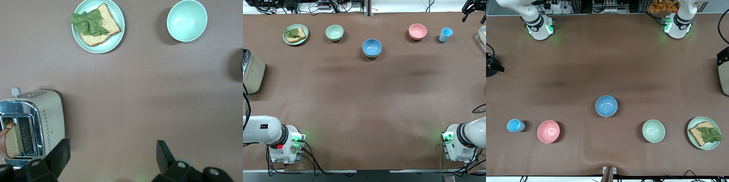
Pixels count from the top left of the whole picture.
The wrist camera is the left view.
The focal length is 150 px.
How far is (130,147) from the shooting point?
2.173 ft

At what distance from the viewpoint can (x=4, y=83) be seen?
2.069 ft

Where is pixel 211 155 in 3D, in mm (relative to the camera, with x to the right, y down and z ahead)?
(392, 277, 648)

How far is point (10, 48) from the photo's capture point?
0.599 m

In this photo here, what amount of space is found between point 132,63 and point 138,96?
0.139m

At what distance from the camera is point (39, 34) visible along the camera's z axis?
583 mm

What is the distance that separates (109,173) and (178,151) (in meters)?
0.338

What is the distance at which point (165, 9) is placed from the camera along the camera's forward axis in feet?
1.779

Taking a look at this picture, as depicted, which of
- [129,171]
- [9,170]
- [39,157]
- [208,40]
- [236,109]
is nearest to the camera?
[9,170]

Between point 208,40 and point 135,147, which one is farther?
point 135,147

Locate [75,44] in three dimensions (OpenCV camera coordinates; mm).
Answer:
(-190, -191, 585)

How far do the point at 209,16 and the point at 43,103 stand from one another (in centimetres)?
67.5

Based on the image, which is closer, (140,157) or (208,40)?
(208,40)

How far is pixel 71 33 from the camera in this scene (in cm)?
57.7

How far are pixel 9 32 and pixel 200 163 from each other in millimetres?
985

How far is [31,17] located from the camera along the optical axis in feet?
1.872

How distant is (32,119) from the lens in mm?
475

